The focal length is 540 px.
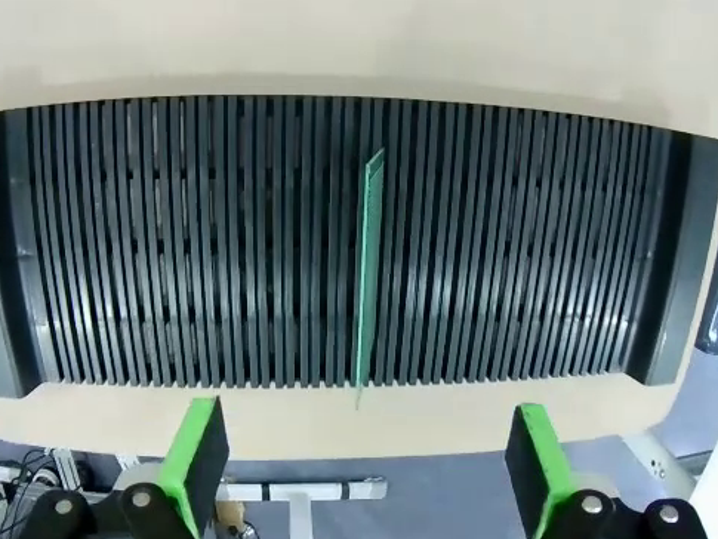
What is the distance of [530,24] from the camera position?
294mm

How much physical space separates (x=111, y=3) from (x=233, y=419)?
0.28 m

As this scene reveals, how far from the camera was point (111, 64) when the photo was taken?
0.27 metres

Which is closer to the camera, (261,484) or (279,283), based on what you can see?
(279,283)

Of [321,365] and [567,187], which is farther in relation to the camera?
[321,365]

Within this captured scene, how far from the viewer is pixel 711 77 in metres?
0.32

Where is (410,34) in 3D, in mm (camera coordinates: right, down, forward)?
(31, -138, 290)

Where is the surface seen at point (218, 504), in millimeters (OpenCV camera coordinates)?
(-428, 717, 1471)

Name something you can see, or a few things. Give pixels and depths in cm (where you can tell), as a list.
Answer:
- BCB (369, 267)
- rack (330, 243): 30.0 cm

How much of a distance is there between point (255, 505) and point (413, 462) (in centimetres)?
51.4

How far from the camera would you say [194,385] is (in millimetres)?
322

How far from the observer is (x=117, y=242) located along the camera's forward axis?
0.933 ft

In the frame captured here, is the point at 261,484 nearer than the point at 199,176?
No

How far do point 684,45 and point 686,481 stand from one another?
58.7 centimetres

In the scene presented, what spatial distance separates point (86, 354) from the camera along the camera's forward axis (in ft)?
1.00

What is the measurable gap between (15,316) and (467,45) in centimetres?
32.3

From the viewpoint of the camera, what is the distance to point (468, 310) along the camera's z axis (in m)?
0.33

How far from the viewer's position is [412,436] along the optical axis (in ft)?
1.24
